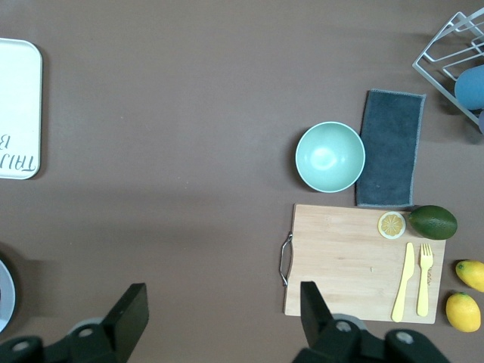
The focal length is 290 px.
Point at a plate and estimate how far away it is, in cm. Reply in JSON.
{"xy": [20, 60], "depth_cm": 56.0}
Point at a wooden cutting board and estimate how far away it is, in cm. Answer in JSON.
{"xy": [342, 253], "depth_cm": 60.7}
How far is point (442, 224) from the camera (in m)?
0.544
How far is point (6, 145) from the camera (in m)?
0.571
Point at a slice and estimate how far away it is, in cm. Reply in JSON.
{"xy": [392, 224], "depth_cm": 60.4}
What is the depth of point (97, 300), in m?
0.604
